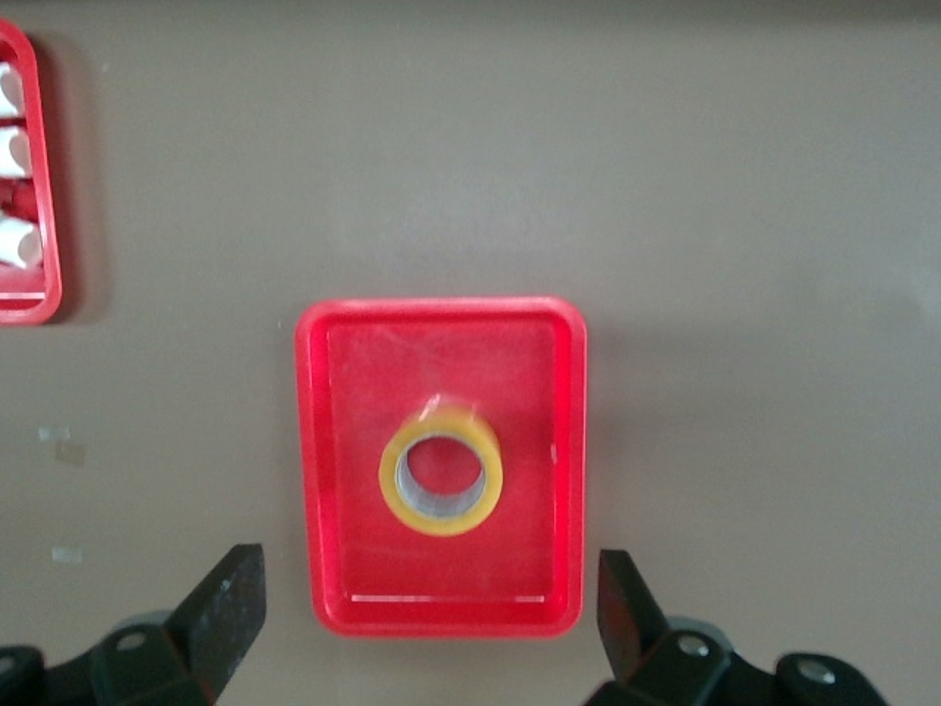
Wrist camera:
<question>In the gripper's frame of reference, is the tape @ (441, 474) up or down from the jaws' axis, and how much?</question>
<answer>down 10.4 centimeters</answer>
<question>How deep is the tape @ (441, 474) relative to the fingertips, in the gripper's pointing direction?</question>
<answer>around 39.2 centimeters</answer>
